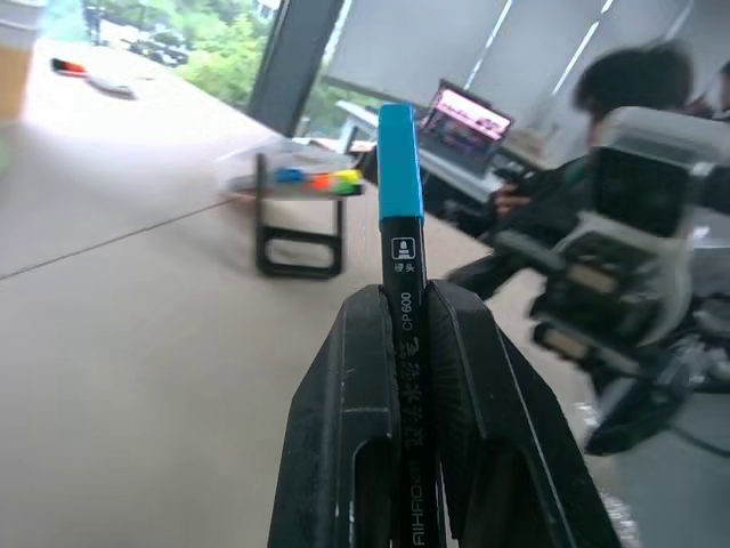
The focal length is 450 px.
Query: distance from camera to the point at x=495, y=339? Reply in plain English.
Result: Relative to the camera, the point at x=495, y=339 sits at a depth of 0.073 meters.
Query: farther from camera: the point at x=410, y=139 than the point at x=672, y=346? (Y/N)
Result: N
Query: What distance separates the point at x=272, y=277 from the camera? Reply in plain English.
Result: Relative to the camera, the point at x=272, y=277 sits at a depth of 0.343 meters.
